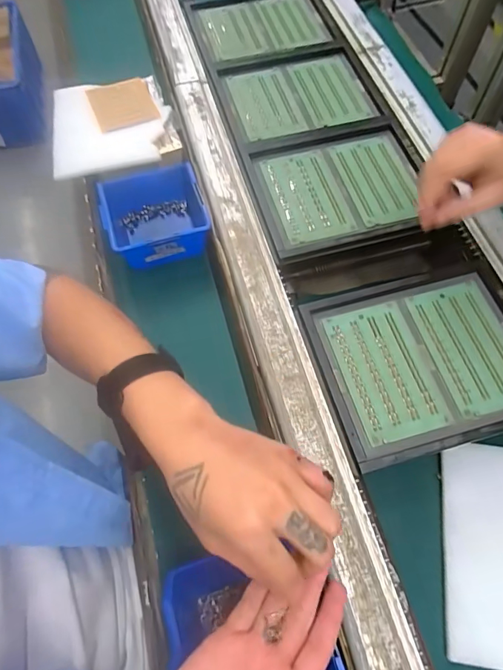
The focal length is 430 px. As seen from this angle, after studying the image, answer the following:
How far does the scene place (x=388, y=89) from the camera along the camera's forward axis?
612 mm

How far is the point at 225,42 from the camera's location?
0.689 metres

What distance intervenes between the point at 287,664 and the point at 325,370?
0.242 metres

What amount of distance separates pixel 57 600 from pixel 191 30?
0.777 m

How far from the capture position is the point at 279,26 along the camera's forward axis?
722 millimetres

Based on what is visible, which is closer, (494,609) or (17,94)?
(494,609)

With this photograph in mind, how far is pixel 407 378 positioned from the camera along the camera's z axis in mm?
429

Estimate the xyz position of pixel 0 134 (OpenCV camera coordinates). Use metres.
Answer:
(-0.857, -0.687, 1.458)

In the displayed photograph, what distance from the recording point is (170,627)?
346 millimetres

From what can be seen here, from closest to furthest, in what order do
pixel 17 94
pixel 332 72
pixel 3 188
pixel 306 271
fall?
pixel 306 271
pixel 332 72
pixel 17 94
pixel 3 188

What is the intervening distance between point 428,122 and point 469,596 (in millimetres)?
572

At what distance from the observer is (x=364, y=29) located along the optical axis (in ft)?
2.195

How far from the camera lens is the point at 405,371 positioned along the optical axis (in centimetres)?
43.3

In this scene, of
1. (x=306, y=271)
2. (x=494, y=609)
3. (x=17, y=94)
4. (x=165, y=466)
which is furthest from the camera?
(x=17, y=94)

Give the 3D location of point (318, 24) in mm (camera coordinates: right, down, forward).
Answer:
(110, -510, 699)

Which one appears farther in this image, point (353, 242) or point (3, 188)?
point (3, 188)

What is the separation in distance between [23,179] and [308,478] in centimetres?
170.6

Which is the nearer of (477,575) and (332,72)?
(477,575)

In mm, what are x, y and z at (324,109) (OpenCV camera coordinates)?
(102, -317, 598)

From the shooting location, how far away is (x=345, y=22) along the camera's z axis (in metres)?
0.681

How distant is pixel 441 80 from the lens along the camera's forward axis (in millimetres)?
791

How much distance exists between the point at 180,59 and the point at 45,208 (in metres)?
1.257

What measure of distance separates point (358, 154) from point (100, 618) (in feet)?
1.976
